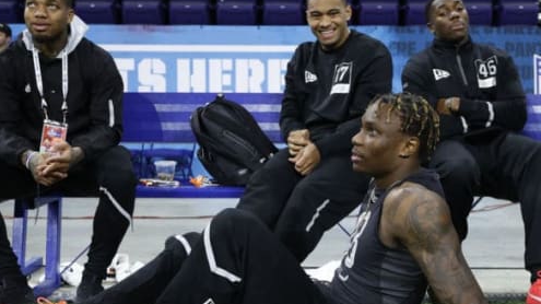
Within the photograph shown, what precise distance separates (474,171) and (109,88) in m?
1.67

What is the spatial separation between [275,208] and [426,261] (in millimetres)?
1437

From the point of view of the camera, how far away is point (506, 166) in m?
3.42

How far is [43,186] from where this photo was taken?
341cm

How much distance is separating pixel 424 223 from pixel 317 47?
1965 mm

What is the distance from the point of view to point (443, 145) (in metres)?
3.45

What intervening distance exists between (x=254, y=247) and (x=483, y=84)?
6.89 ft

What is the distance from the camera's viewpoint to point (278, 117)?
421cm

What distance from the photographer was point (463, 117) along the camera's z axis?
11.6ft

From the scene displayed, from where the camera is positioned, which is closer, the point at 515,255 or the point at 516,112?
the point at 516,112

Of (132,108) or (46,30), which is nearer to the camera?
(46,30)

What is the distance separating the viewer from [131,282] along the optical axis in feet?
7.72

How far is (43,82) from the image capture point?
11.3ft

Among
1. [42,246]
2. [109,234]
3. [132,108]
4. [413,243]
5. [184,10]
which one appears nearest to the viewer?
[413,243]

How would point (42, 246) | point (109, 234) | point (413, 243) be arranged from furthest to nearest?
point (42, 246) → point (109, 234) → point (413, 243)

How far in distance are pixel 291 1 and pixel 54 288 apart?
658 cm

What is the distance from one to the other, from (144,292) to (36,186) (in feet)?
4.29

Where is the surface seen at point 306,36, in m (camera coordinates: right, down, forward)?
(0.38, -1.23, 8.16)

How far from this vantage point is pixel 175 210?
6846mm

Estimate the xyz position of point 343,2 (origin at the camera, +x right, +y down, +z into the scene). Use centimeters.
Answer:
(34, -69, 355)

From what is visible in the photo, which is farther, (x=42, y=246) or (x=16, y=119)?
(x=42, y=246)

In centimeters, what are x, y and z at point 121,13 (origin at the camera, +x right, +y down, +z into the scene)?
(-185, -172, 951)

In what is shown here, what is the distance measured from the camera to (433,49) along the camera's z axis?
3.83 metres
